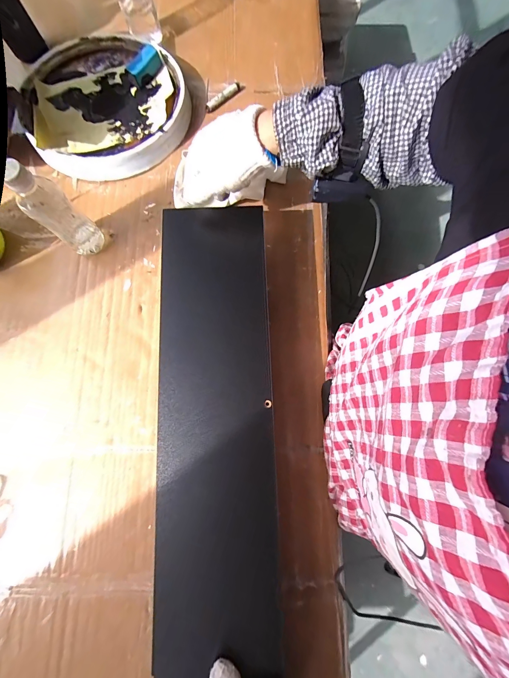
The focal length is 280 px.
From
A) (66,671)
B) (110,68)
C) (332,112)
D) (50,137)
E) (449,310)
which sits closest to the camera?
(449,310)

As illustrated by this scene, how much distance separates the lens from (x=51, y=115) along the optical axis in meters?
0.51

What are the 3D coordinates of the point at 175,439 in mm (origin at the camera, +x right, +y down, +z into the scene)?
(-97, 123, 345)

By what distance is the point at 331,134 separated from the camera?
29.3 centimetres

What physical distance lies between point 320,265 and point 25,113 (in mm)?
589

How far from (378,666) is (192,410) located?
147.1cm

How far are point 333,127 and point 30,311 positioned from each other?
0.52 metres

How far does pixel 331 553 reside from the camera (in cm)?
40.4

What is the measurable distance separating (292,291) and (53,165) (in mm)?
488

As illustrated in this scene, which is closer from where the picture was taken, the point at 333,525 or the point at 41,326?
the point at 333,525

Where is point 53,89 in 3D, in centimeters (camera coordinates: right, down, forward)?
(-37.2, -46.2, 52.3)

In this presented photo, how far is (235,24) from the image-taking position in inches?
24.18

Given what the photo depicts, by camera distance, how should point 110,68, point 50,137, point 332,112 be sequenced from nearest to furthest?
point 332,112
point 50,137
point 110,68

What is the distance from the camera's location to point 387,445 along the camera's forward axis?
0.19 meters

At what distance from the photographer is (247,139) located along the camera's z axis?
0.31 meters

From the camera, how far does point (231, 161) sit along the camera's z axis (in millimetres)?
328

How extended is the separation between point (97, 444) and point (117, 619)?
0.23m

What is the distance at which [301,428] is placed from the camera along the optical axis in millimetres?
431

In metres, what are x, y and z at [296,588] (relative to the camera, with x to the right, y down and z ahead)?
(0.058, 0.344, 0.389)

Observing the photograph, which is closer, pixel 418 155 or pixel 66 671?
pixel 418 155

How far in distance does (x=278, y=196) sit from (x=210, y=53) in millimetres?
378

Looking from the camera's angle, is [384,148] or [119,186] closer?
[384,148]

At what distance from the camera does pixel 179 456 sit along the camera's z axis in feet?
1.12
